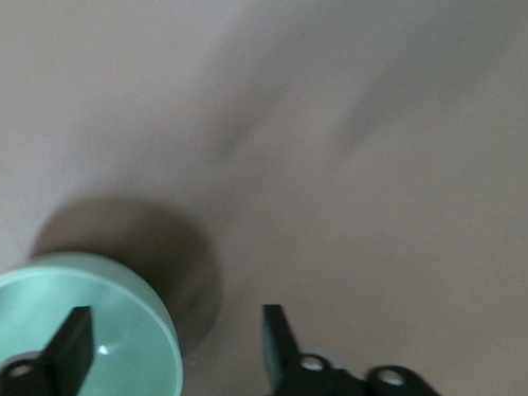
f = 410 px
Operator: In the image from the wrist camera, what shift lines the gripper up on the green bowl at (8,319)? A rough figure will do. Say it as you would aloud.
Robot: left eleven centimetres; down five centimetres
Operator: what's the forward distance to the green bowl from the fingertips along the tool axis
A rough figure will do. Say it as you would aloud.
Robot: nine centimetres
